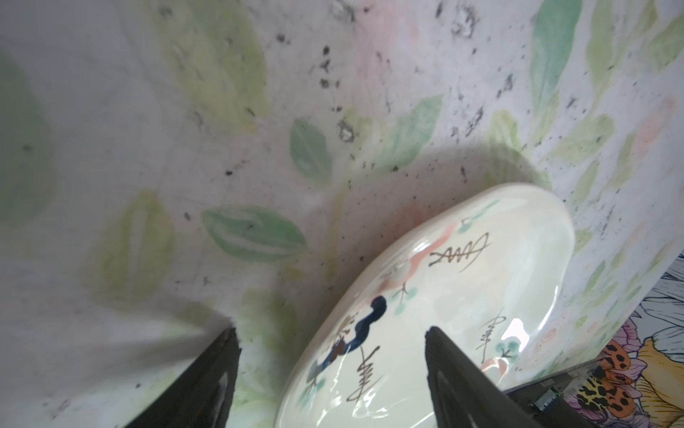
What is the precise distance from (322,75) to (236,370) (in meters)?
0.102

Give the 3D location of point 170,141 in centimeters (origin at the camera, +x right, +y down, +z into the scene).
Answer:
(-4.4, -1.6, 6.4)

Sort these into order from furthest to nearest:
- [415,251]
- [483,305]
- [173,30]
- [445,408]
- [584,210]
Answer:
[584,210]
[483,305]
[415,251]
[445,408]
[173,30]

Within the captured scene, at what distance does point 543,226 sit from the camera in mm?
139

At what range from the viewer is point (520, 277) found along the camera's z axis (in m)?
0.163

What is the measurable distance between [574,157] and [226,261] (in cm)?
20.6

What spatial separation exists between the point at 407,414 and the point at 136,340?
181mm

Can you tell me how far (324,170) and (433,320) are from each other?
0.110 meters

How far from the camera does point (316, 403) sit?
0.122m

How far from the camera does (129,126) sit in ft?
0.195

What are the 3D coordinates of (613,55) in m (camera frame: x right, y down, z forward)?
(0.148, -0.074, 0.127)

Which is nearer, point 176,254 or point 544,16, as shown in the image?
point 176,254

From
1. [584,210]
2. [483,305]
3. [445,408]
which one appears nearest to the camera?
[445,408]

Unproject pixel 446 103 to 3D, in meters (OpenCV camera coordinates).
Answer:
(0.045, -0.038, 0.095)

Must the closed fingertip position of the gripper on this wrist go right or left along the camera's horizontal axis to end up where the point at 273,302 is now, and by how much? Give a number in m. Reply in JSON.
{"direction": "left", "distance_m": 0.024}

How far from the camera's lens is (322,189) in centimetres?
8.8

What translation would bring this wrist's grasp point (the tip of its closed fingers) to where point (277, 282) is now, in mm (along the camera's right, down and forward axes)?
(-21, -23, 1)

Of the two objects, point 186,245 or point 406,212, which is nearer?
point 186,245

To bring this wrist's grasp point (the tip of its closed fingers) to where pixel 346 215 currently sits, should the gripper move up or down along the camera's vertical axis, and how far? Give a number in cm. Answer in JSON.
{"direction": "up", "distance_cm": 4.7}

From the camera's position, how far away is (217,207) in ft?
0.246

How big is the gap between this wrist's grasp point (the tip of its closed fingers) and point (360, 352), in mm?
35

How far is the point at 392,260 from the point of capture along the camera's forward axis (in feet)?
0.333

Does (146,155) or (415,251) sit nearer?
(146,155)

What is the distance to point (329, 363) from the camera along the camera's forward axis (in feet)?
0.368

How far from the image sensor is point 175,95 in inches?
2.39

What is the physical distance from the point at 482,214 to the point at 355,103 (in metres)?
0.081
